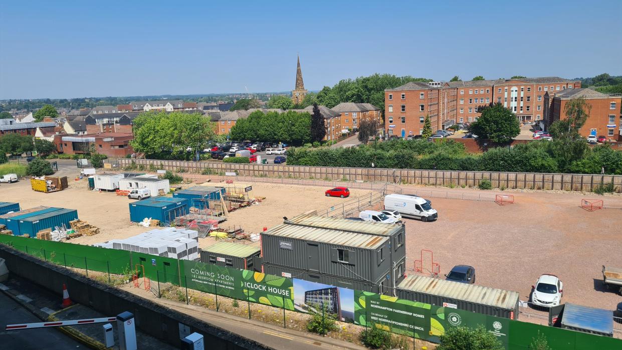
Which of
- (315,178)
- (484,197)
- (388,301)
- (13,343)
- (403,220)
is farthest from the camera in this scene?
(315,178)

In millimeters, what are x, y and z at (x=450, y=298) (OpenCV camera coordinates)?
(5274, 4642, 17354)

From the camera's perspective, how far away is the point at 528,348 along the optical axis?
551 inches

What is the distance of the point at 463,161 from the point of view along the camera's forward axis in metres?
48.4

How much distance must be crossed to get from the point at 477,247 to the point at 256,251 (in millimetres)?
13455

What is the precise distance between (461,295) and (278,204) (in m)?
25.3

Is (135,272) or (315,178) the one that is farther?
(315,178)

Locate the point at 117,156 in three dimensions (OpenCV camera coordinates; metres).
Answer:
(-32.93, -3.10, 78.14)

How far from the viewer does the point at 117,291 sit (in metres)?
14.5

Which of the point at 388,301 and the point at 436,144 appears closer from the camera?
the point at 388,301

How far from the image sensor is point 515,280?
22758mm

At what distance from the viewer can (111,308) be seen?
1434 cm

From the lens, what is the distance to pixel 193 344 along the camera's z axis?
10.1 m

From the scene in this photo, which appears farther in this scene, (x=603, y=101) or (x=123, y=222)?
(x=603, y=101)

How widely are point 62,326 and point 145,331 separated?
225 centimetres

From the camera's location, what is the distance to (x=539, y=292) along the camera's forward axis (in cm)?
1996

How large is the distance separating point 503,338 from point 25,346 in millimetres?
13881

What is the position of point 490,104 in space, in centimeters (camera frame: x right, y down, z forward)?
(3049, -1202, 7799)

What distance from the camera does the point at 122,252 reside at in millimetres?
23003

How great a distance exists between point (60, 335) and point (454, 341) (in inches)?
448

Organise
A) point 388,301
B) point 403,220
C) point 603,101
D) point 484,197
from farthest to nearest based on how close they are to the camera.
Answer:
point 603,101
point 484,197
point 403,220
point 388,301

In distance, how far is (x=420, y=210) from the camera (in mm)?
33744

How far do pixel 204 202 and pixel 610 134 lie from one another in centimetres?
5979
